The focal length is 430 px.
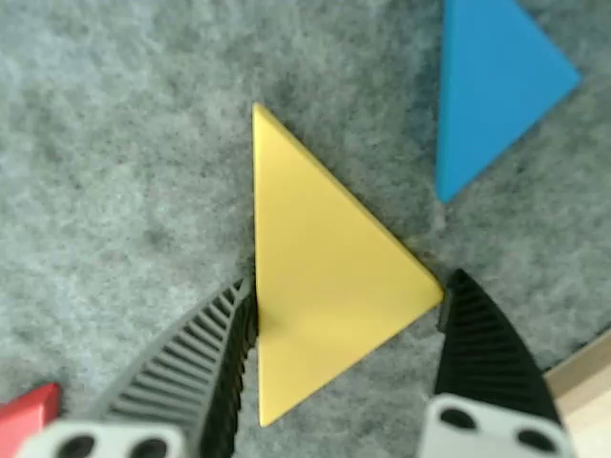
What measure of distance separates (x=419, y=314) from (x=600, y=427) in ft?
0.252

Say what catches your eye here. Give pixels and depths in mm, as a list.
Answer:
- light blue triangle (487, 86): 85 mm
- yellow triangle (315, 277): 111 mm

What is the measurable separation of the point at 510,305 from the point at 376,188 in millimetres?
55

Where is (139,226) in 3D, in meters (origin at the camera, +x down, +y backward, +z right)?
(-0.001, -0.107, -0.041)

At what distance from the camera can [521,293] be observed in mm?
119

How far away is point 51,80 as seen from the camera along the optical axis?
0.285ft

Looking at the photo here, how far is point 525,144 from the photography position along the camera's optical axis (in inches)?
3.85

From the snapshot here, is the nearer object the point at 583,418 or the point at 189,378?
the point at 189,378

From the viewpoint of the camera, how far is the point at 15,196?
0.332 ft

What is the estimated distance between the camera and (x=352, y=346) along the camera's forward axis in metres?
0.123

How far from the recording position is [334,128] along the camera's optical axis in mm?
93

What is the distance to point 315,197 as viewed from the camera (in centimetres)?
9.9

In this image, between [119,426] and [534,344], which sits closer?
[119,426]

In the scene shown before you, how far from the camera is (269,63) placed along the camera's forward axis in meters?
0.086

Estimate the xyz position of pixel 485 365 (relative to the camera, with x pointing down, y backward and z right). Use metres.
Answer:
(0.027, -0.088, 0.037)

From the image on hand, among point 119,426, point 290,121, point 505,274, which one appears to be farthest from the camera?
point 505,274

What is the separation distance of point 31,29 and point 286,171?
0.056 m

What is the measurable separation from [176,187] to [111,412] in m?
0.049
